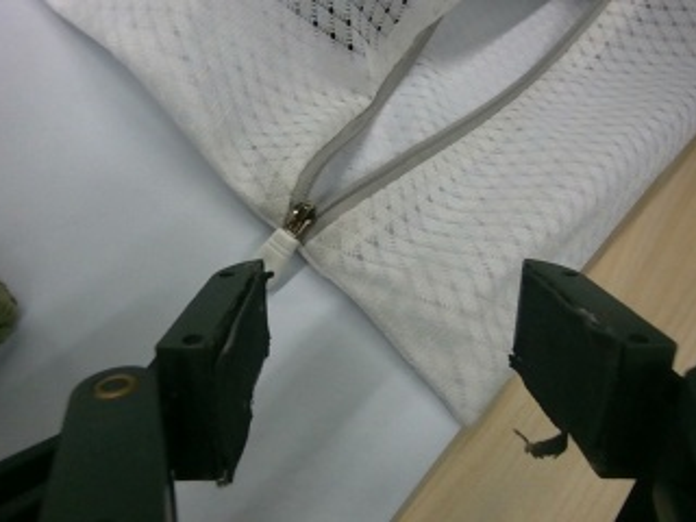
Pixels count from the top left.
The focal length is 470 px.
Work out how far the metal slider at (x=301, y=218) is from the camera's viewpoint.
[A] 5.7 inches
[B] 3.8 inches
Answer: [A] 5.7 inches
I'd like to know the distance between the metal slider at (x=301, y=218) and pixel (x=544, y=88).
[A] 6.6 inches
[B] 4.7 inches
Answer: [B] 4.7 inches
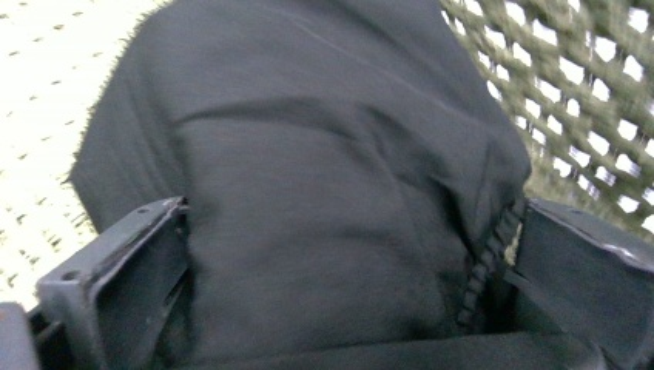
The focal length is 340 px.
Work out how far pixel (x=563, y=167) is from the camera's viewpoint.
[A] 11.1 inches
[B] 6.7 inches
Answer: [B] 6.7 inches
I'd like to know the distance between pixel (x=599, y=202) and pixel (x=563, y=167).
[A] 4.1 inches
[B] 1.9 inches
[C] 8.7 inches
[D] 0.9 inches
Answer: [D] 0.9 inches
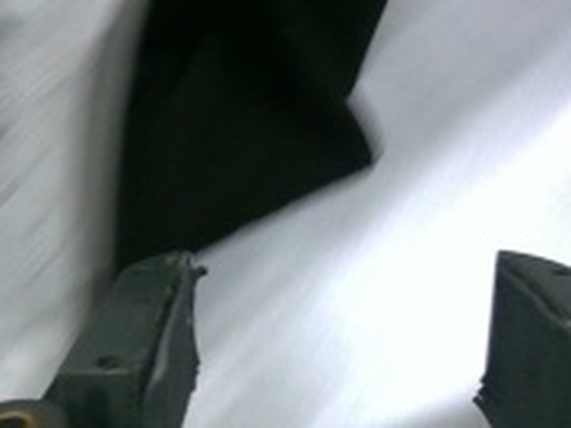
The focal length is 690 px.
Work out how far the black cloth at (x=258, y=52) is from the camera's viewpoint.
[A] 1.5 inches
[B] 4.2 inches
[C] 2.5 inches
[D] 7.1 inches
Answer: [D] 7.1 inches
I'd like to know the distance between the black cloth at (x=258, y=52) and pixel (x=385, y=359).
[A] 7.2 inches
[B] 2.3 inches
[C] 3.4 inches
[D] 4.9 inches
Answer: [C] 3.4 inches
